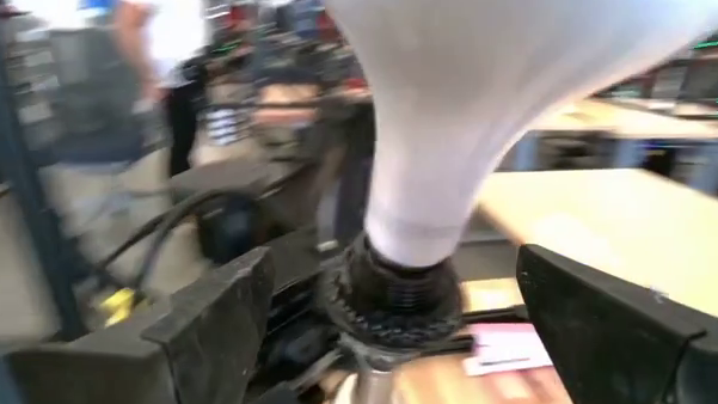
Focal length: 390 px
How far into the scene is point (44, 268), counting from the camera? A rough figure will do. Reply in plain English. Seen from the camera, point (44, 268) lies at a depth of 18 inches.
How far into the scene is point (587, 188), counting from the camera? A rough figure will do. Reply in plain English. Seen from the camera, point (587, 188) lies at a depth of 44 inches.
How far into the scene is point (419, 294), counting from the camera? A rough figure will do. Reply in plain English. Seen from the camera, point (419, 294) lies at a depth of 7 inches.
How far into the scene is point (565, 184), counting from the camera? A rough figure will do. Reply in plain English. Seen from the camera, point (565, 184) lies at a depth of 45 inches.
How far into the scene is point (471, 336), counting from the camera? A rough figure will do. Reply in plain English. Seen from the camera, point (471, 336) lies at a depth of 25 inches.
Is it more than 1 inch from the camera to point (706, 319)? yes
